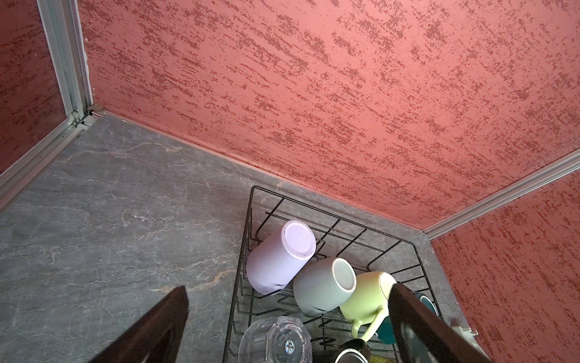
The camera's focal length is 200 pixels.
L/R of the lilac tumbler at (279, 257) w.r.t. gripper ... left
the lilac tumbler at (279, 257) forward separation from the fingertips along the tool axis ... 0.160 m
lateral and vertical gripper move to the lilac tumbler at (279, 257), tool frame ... left: 0.012 m, down: 0.145 m
